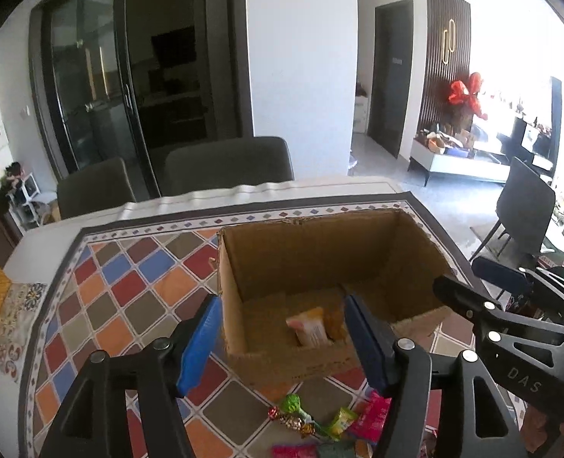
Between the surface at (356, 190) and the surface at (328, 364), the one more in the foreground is the surface at (328, 364).
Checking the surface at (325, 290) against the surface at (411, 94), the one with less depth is the surface at (325, 290).
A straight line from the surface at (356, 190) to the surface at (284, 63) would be 34.8 inches long.
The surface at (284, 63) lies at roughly 39.6 inches from the camera.
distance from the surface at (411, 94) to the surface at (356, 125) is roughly 49.7 inches
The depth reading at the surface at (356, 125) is 125.3 inches.
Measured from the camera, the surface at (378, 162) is 96.5 inches away.
